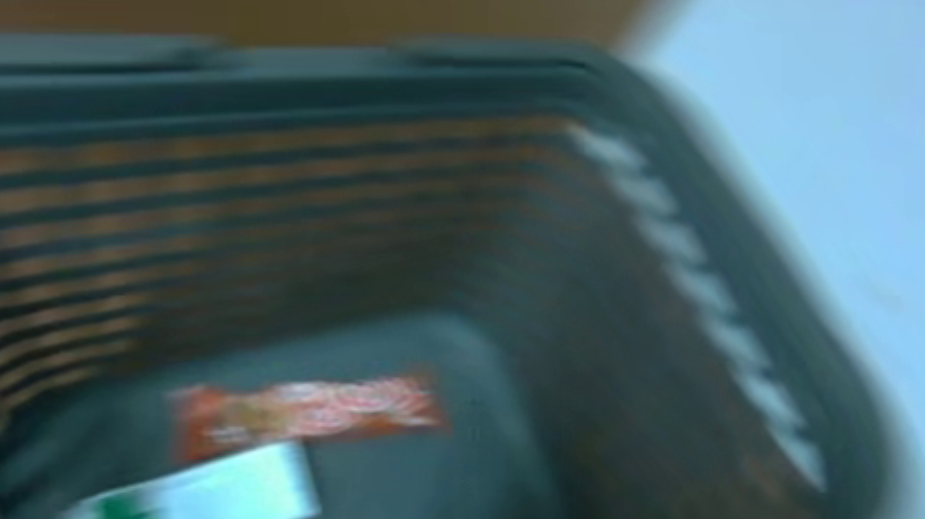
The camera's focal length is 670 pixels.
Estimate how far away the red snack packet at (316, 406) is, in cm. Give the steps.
Real size: about 17.9 cm
Endpoints: (180, 427), (430, 389)
Apparent size = sqrt((430 - 180)^2 + (427 - 389)^2) = 253 px
Distance from the camera = focal length * real size / apparent size = 670 * 17.9 / 253 = 47.4 cm
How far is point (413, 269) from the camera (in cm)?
47.6
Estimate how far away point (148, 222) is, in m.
0.323
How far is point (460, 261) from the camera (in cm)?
49.4
